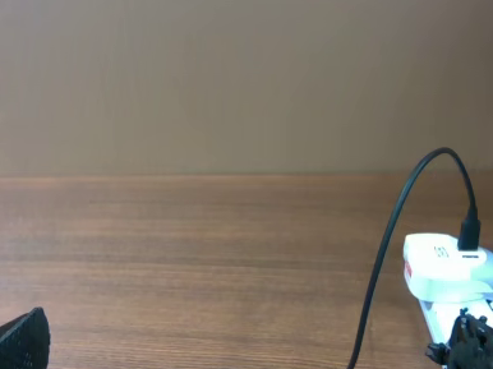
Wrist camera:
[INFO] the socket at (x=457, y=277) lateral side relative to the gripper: right
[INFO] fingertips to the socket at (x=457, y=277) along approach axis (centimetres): 18.8
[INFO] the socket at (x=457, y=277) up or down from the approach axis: down
